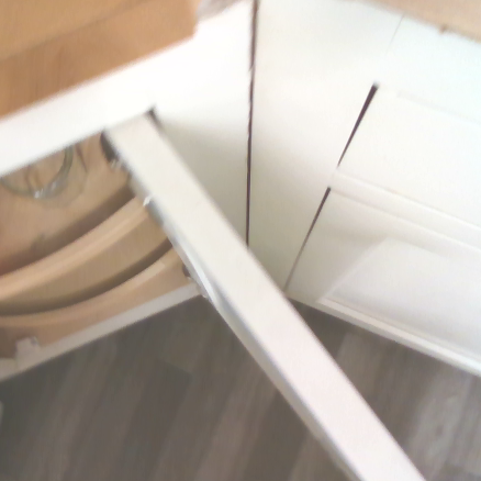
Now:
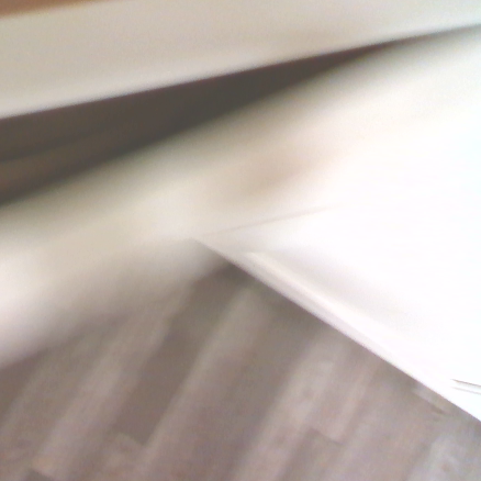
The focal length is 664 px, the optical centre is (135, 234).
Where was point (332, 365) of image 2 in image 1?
[461, 400]
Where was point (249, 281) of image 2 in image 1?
[353, 329]
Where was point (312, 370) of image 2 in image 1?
[440, 407]
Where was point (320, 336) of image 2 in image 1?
[441, 372]
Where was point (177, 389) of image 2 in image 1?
[303, 437]
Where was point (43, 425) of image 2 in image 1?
[186, 477]
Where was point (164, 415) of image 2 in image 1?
[294, 462]
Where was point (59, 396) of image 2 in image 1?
[196, 451]
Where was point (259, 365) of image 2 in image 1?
[382, 407]
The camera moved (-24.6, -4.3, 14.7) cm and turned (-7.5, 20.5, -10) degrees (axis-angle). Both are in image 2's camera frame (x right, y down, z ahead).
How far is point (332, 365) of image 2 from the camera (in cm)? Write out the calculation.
In image 1: (461, 400)
Lens distortion: small
With the camera's turn undone = (461, 400) rotated by (7.5, -20.5, 10) degrees = (175, 327)
Disparity in x = 175 − 332 = -157 px
Pixels from centre = 175 − 135 = 40 px
Depth = (focal length × move right − pixels from centre × move ahead) / disparity = (664 × (-24.6) − 40 × 14.7) / (-157) = (-16334.4 − 588) / (-157) = -16922.4 / (-157) = 107.8 cm
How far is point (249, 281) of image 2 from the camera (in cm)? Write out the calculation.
In image 1: (353, 329)
Lens distortion: small
With the camera's turn undone = (353, 329) rotated by (7.5, -20.5, 10) degrees = (97, 253)
Disparity in x = 97 − 249 = -152 px
Pixels from centre = 97 − 135 = -38 px
Depth = (focal length × move right − pixels from centre × move ahead) / disparity = (664 × (-24.6) − (-38) × 14.7) / (-152) = (-16334.4 − (-558.6)) / (-152) = -15775.8 / (-152) = 103.8 cm
